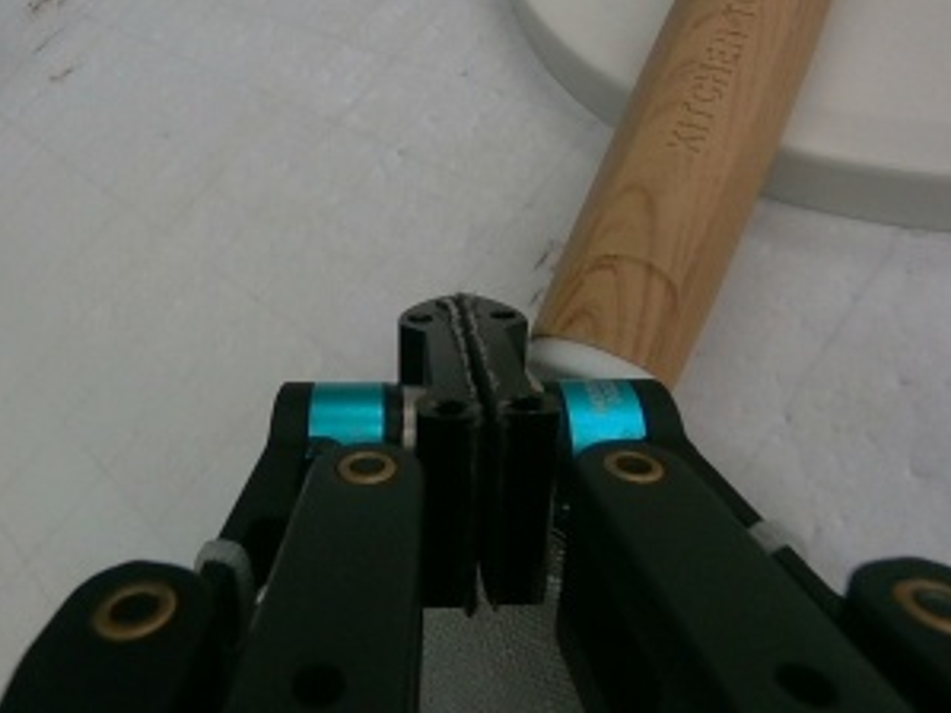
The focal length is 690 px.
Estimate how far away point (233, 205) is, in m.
0.17
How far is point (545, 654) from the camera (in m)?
0.10
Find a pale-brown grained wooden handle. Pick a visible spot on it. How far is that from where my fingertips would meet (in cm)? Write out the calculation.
Where the fingertips would meet: at (439, 371), depth ≈ 11.2 cm
Pale-brown grained wooden handle: at (679, 183), depth ≈ 10.7 cm
Forward = object depth - fingertip depth = 10.7 - 11.2 = -0.5 cm
Right of the fingertips ≈ 3.7 cm
Down from the fingertips ≈ -2.9 cm
Distance = sqrt(forward^2 + right^2 + down^2) = sqrt((-0.5)^2 + 3.7^2 + (-2.9)^2) = 4.7 cm
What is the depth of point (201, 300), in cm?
15.9
